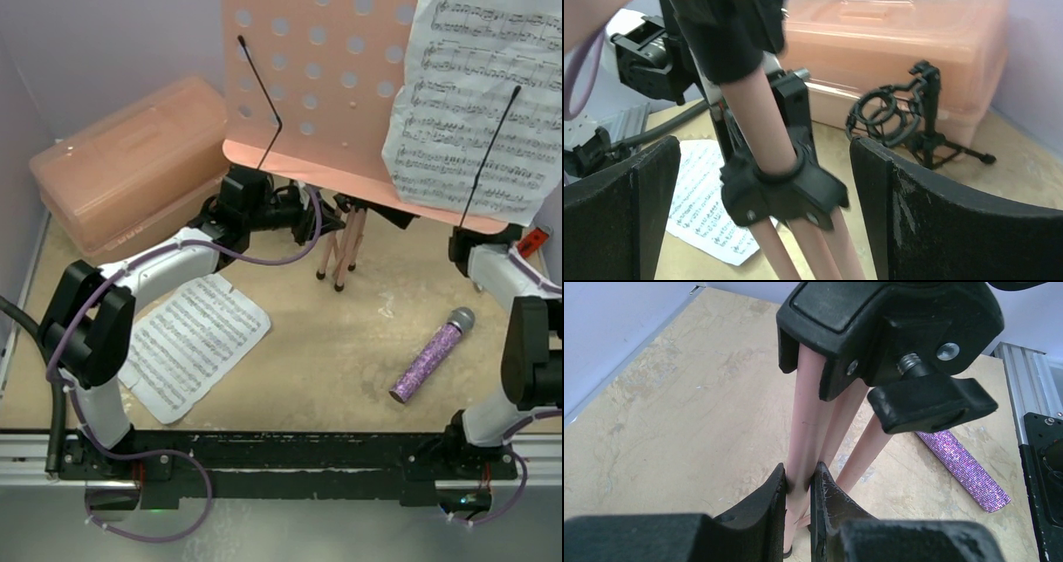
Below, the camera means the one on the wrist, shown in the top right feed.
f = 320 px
[INFO] the small black shock-mount tripod at x=900, y=117 along-axis offset from the gripper tips: 6 inches
[INFO] L/R offset from the fingertips to the small black shock-mount tripod at x=900, y=117: right 7 inches
